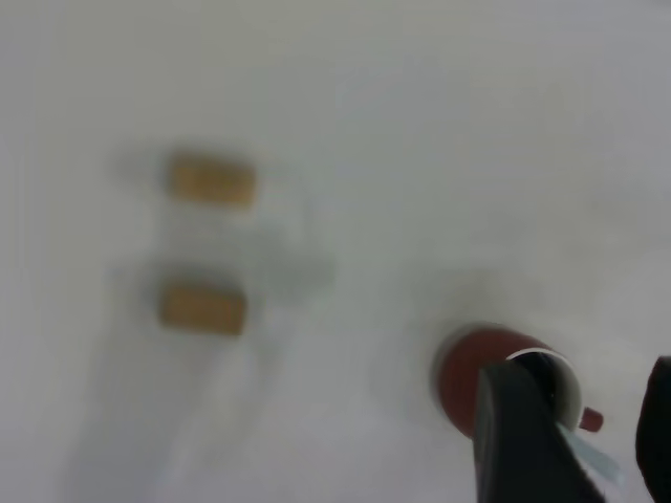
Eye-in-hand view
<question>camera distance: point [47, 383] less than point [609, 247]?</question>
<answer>Yep</answer>
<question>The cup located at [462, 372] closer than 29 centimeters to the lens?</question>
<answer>Nope</answer>
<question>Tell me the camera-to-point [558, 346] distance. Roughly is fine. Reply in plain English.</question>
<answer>Point [558, 346] appears at a camera distance of 57 centimeters.</answer>
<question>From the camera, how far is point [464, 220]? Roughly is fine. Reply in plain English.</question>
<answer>The camera sees point [464, 220] at a depth of 55 centimeters.</answer>
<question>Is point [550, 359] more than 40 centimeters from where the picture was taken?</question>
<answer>Yep</answer>
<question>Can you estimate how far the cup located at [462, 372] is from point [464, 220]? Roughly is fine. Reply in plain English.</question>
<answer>A straight line from point [464, 220] to the cup located at [462, 372] would be 13 centimeters long.</answer>
